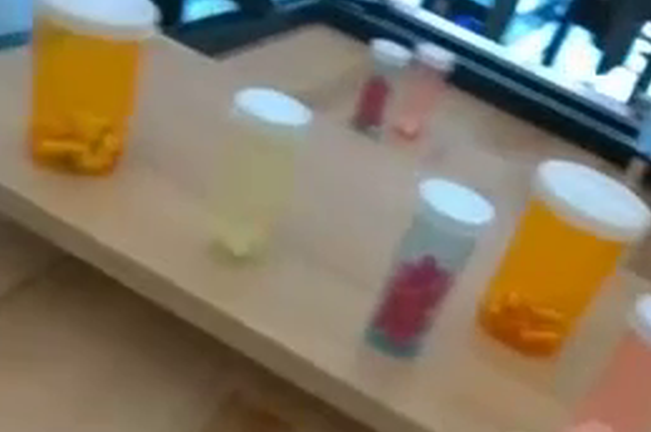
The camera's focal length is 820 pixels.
* **the yellowish bottle at (260, 154) physical width:** 2.7 centimetres
* **max dimension of the yellowish bottle at (260, 154):** 6.3 centimetres
* **closest between the yellowish bottle at (260, 154) and the small pink bottle at (433, 59):** The yellowish bottle
